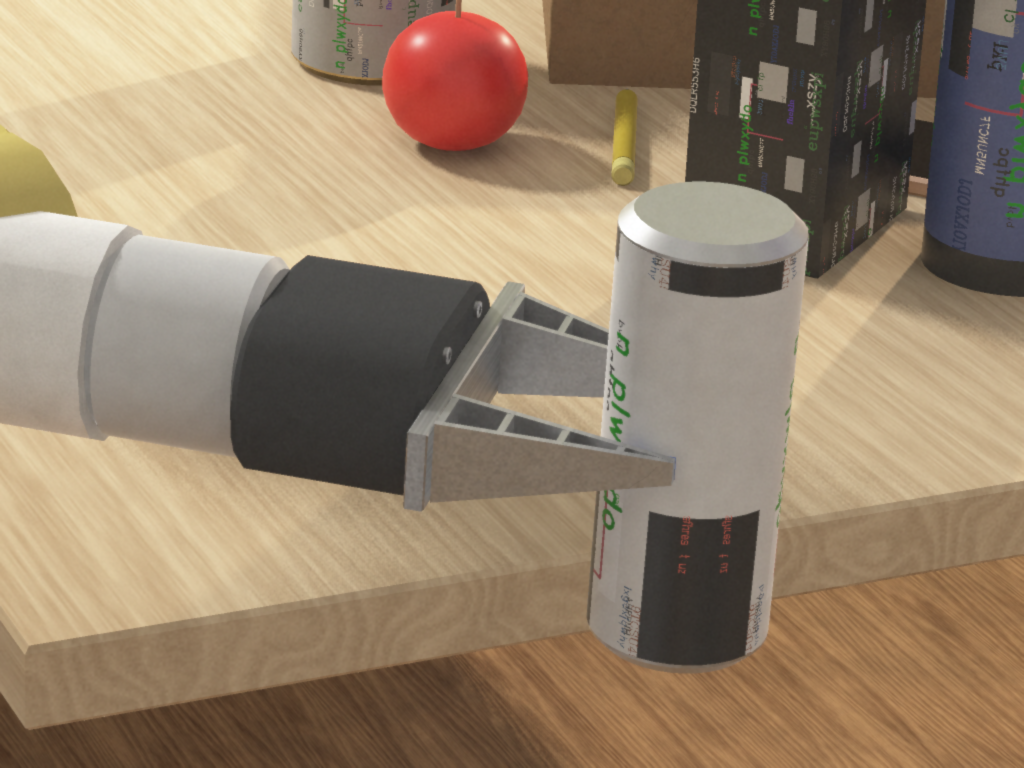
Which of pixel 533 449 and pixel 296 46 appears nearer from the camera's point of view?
pixel 533 449

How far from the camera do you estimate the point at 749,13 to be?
146.3 cm

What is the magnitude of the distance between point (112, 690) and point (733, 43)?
1.365 feet

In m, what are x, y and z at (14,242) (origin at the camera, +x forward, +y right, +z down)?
(1.093, -0.144, -0.041)

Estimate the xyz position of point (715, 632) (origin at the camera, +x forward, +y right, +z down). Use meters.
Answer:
(1.076, 0.058, 0.071)

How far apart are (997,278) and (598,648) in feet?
4.062

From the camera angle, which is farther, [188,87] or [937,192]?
[188,87]

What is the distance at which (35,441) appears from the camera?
1.317 meters

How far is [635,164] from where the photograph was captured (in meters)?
1.599

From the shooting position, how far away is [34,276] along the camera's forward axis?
108.6 centimetres

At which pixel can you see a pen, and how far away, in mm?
(624,137), 1601 mm

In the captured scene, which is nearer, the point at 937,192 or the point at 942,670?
the point at 937,192

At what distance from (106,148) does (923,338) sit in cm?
36.8

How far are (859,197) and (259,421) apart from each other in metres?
0.500

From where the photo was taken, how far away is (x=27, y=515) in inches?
49.73

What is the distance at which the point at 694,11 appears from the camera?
1676 millimetres

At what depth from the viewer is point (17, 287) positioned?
1.085 meters

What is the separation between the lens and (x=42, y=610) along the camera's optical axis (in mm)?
1201
